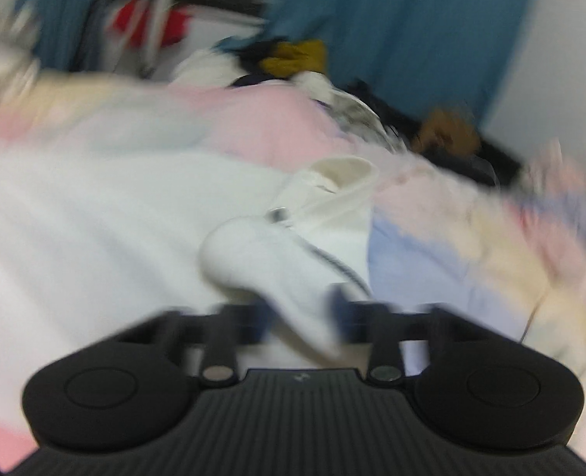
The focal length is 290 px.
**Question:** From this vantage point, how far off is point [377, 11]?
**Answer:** around 104.9 centimetres

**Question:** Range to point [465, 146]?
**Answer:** around 116.9 centimetres

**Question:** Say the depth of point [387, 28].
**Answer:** around 110.5 centimetres

